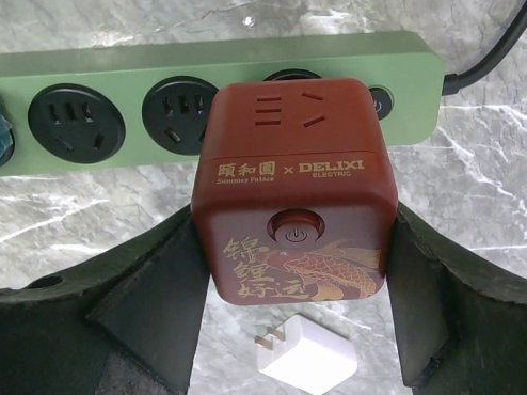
Prompt: Moving from the dark red cube adapter to the green power strip, does the horizontal pixel coordinate increase? Answer in JSON.
Response: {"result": "no"}

Prompt: Which way, rightward or leftward in the camera's view, must the white charger be slid to knock into the green power strip? Answer in JSON.
Response: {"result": "leftward"}

Prompt: Flicking between left and right images of a stereo camera here, which would appear to jump less: the white charger or the dark red cube adapter? Answer in JSON.
Response: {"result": "the white charger"}

Prompt: If the photo is revealed on screen with a downward wipe, which of the white charger or the green power strip shows up first? Answer in JSON.
Response: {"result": "the green power strip"}

